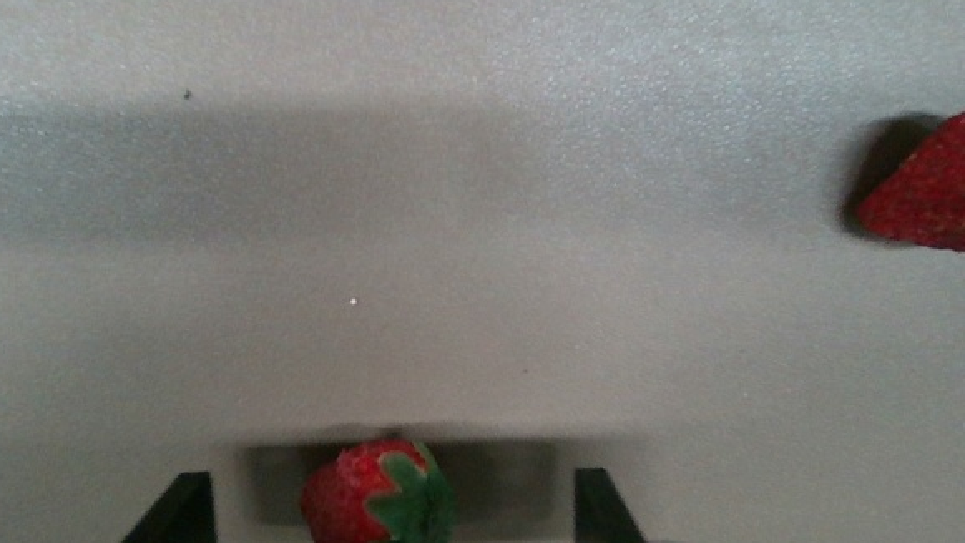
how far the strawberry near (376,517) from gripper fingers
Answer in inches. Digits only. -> 1.1
